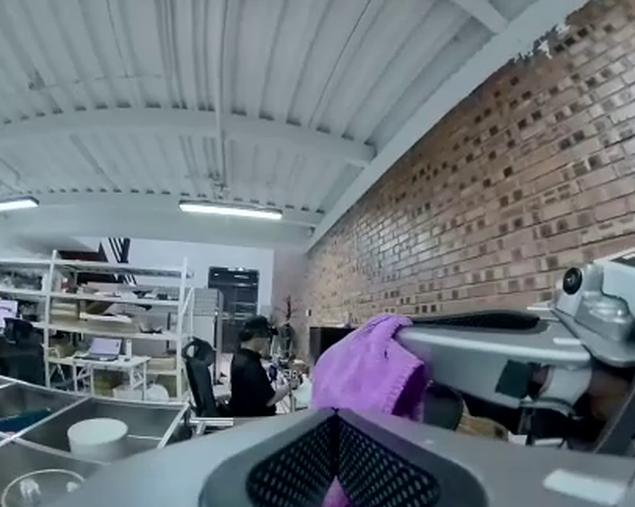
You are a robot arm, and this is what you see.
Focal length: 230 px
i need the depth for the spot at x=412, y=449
~57 millimetres
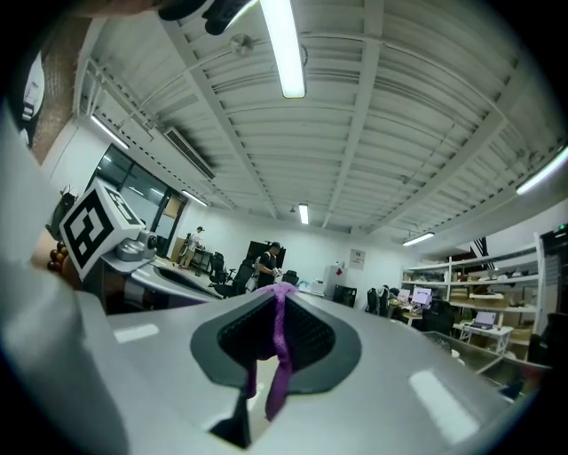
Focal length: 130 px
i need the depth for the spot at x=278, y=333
~92 millimetres
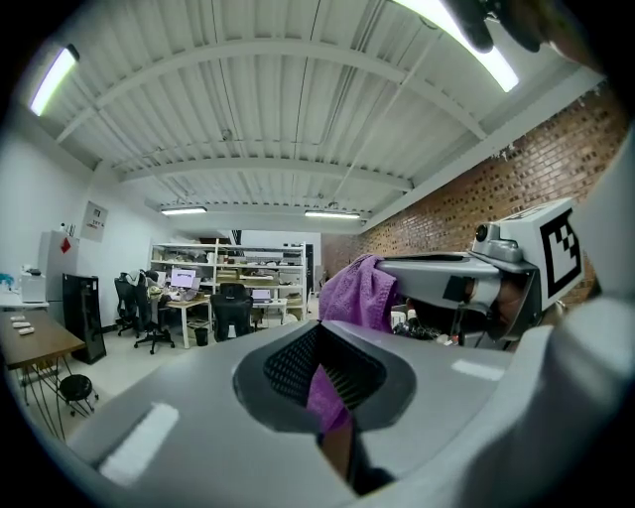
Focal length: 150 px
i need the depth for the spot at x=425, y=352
~54 millimetres
